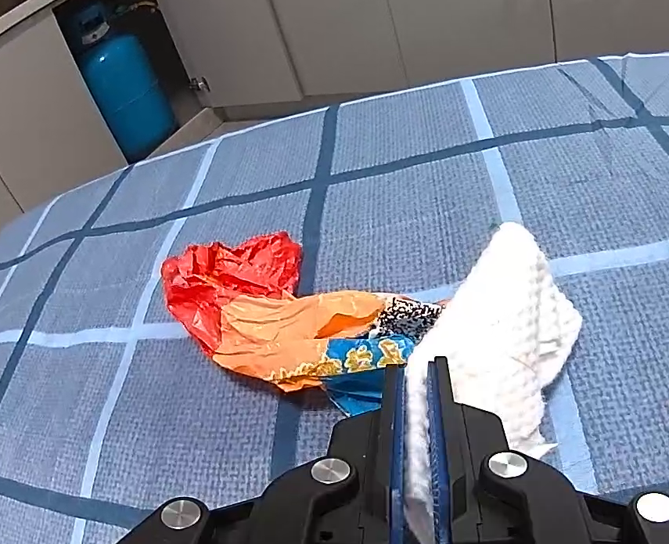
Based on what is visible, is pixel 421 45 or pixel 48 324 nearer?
pixel 48 324

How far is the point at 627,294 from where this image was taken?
16.9cm

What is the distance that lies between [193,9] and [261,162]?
1.427m

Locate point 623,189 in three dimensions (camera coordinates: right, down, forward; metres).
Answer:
(0.142, -0.041, 0.207)

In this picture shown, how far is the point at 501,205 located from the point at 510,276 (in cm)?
9.9

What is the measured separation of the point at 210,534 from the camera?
0.230 feet

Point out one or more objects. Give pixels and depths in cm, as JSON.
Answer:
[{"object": "white paper towel", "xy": [508, 335], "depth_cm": 13.4}]

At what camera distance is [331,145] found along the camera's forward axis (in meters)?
0.328

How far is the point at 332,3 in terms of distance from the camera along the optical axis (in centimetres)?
120.6

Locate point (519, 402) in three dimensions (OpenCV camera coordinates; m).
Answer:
(0.050, 0.037, 0.123)

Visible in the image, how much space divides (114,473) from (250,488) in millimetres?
74

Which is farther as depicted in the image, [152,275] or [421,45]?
[421,45]

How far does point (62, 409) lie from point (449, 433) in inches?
9.05

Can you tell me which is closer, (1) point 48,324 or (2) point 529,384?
(2) point 529,384

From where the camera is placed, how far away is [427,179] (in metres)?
0.264

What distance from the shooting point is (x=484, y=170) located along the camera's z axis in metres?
0.253

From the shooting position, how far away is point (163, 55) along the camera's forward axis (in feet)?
5.561

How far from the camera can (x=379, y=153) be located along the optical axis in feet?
0.983
